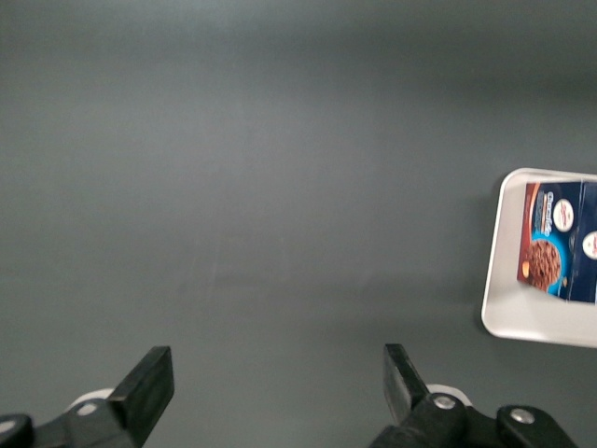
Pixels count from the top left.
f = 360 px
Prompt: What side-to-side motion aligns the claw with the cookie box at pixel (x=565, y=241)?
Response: 32.6 centimeters to the right

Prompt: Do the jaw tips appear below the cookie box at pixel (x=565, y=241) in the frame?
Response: yes

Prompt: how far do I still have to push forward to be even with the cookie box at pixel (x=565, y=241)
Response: 26.2 centimeters

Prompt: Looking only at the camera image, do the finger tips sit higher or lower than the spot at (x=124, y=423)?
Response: higher

